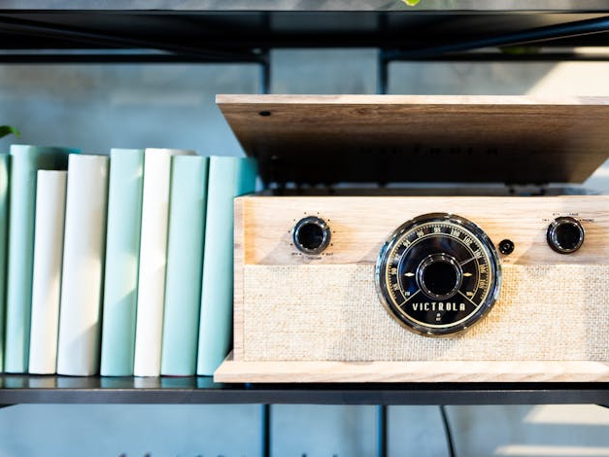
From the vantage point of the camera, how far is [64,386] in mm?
718

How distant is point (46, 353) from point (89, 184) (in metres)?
0.22

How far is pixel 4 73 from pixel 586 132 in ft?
3.49

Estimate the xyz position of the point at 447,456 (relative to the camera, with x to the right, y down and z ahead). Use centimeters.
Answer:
(29, 46, 121)

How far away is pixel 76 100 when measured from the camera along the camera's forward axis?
1.20 meters

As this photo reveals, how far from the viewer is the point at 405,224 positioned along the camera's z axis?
0.68 metres

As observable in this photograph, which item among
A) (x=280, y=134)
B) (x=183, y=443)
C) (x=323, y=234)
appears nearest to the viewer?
(x=323, y=234)

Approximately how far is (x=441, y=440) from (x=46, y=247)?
33.6 inches

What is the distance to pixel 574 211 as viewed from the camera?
0.68m

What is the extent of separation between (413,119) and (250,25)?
0.38 metres

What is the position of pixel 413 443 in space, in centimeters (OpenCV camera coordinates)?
(22, 43, 121)

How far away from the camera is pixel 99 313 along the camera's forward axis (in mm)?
770

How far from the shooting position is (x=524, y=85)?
1.17 meters

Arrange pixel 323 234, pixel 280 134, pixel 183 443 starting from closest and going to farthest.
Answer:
pixel 323 234, pixel 280 134, pixel 183 443

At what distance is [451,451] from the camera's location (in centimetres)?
115

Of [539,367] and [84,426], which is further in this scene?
[84,426]

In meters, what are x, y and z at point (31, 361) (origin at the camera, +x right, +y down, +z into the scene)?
(-0.35, 0.17, 0.77)

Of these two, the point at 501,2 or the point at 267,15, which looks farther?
the point at 267,15

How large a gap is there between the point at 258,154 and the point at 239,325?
1.19 feet

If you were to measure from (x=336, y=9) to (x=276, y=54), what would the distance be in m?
0.48

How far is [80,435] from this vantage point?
123 cm

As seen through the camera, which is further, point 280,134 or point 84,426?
point 84,426

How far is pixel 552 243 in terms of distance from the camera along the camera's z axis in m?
0.68
